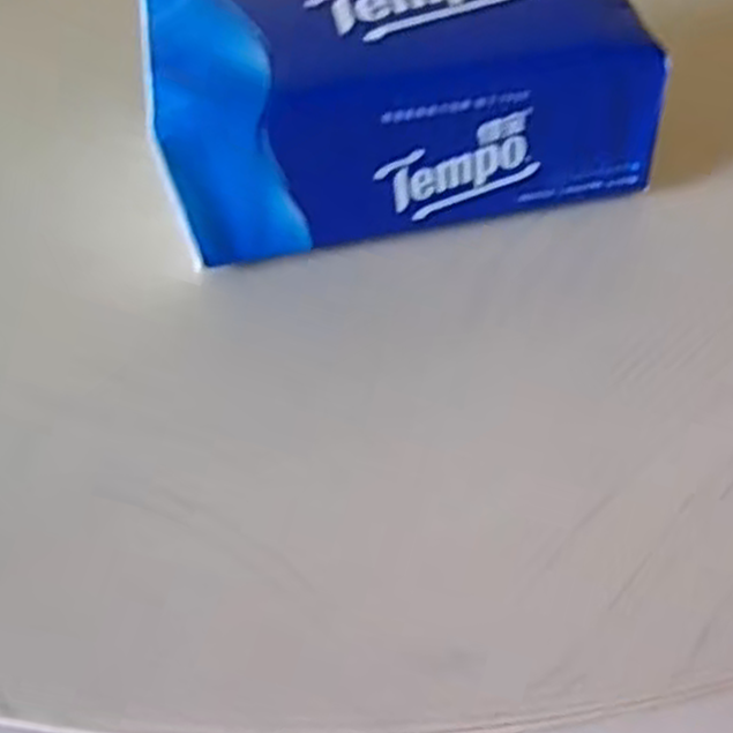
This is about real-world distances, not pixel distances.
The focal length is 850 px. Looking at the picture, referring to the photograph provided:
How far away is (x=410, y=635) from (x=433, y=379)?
91 millimetres

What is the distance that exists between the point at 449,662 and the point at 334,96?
174 millimetres

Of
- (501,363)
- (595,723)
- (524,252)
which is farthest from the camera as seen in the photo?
(524,252)

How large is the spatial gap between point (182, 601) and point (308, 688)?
0.046 meters

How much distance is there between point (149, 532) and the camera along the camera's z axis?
0.815 feet

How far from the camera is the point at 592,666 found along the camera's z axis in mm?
199

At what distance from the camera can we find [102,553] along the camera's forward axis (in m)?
0.245

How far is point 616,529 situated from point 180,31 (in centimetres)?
21.1

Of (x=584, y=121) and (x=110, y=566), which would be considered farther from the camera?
(x=584, y=121)

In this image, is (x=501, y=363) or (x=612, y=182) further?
(x=612, y=182)

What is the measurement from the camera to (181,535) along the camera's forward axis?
0.246m

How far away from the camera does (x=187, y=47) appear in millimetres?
298

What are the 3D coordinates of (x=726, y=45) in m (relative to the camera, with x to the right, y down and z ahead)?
(0.158, -0.138, 0.380)

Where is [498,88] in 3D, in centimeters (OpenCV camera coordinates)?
(4.3, -8.6, 28.3)

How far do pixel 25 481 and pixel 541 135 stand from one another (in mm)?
195

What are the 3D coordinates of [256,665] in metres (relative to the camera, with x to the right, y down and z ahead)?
(-0.028, 0.077, 0.214)

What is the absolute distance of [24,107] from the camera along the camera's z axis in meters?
0.447

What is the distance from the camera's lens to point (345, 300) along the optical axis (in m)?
0.302

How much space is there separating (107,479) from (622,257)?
0.184m

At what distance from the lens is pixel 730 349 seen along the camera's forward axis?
262mm

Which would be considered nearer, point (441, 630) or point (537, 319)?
point (441, 630)

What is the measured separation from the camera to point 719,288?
0.924 ft

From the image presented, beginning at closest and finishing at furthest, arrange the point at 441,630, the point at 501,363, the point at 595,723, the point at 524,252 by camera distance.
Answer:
the point at 595,723 < the point at 441,630 < the point at 501,363 < the point at 524,252
